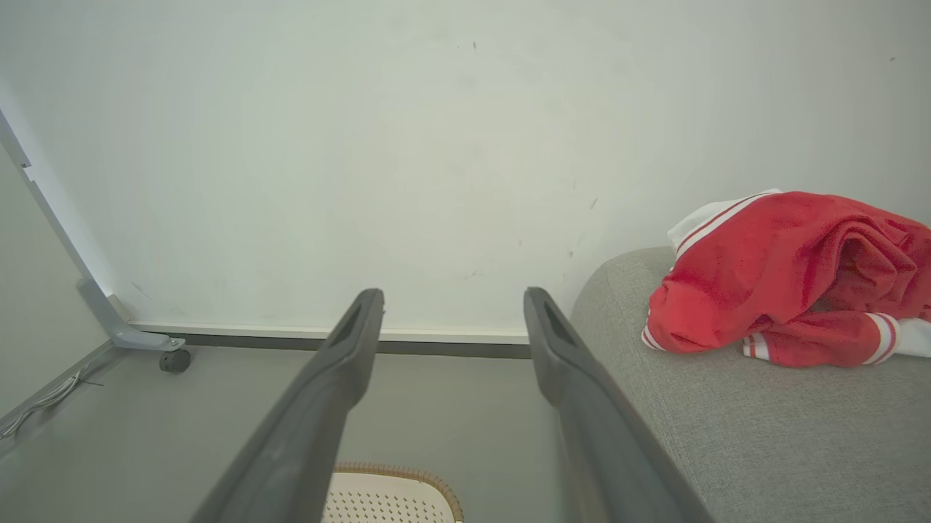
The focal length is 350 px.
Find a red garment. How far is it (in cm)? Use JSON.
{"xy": [800, 274], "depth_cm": 24.1}
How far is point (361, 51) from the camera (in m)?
0.525
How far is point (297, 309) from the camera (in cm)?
80.9
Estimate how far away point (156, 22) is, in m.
0.540
